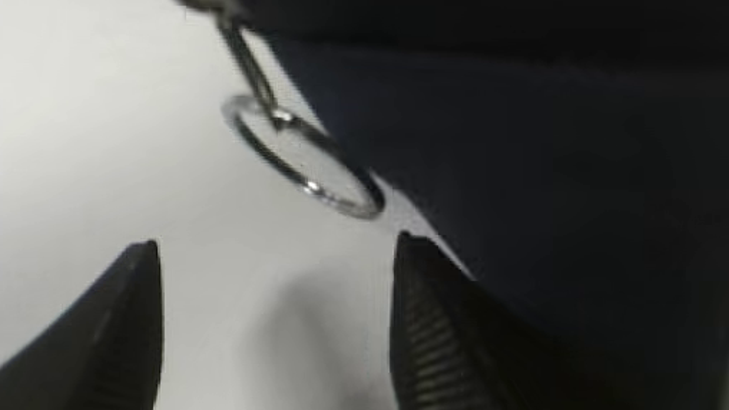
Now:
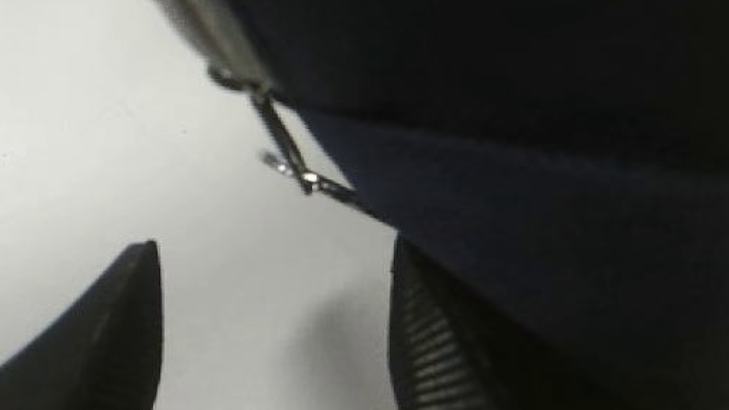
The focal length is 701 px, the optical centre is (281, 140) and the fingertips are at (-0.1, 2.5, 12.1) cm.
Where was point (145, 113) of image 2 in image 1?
[120, 47]
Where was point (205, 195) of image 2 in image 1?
[177, 135]
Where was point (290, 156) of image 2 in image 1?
[258, 91]
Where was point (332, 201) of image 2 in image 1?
[307, 143]
